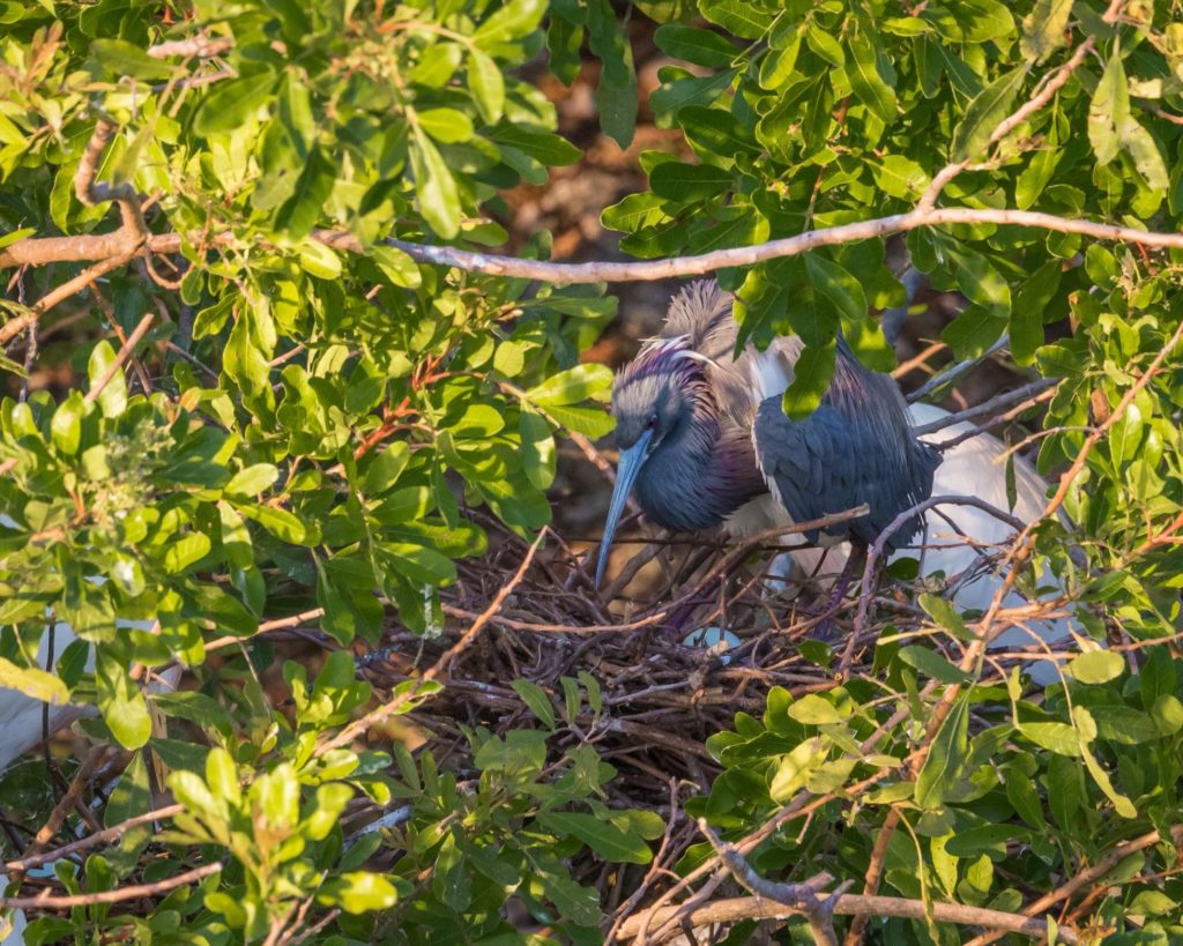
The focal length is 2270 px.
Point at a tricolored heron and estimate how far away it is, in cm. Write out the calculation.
Pixel: (750, 440)
Endpoints: (612, 395), (930, 485)
Size in the image = √((930 − 612)² + (485 − 395)²) = 330 px
Physical size ≈ 28.6 cm
Depth = focal length × physical size / size in the image = 2270 × 28.6 / 330 = 196.7 cm
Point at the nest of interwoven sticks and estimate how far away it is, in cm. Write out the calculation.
Pixel: (634, 648)
Endpoints: (359, 662), (928, 619)
Size in the image = √((928 − 359)² + (662 − 619)²) = 571 px
Physical size ≈ 43.3 cm
Depth = focal length × physical size / size in the image = 2270 × 43.3 / 571 = 172.1 cm
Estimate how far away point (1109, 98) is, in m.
1.29
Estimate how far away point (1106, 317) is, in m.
1.48
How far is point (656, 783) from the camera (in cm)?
168.4
